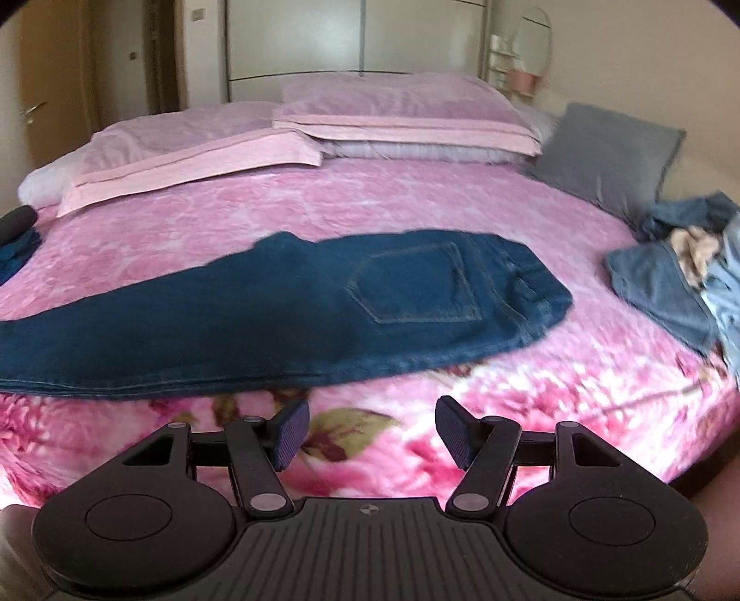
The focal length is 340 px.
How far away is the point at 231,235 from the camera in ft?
1.815

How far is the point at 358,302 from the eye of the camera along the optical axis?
372 mm

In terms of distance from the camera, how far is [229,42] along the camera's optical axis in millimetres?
1456

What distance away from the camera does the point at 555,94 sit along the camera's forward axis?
1188 millimetres

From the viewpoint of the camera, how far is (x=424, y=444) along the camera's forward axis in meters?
0.270

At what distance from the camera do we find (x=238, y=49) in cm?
150.5

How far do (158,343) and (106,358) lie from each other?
0.069m

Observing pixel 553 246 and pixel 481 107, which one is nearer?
pixel 553 246

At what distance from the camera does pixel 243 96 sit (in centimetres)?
170.5

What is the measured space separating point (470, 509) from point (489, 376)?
283 mm

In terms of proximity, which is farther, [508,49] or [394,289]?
[508,49]

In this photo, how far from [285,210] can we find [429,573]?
668 millimetres

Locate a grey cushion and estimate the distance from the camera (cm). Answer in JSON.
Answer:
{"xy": [611, 157], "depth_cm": 66.3}

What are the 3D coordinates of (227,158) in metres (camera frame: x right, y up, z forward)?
(-0.345, 0.398, 0.724)

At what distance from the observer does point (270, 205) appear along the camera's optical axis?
0.653 metres

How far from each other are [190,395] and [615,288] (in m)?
0.577

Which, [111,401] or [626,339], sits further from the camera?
[626,339]

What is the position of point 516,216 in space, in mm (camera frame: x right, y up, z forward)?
(308, 220, 649)
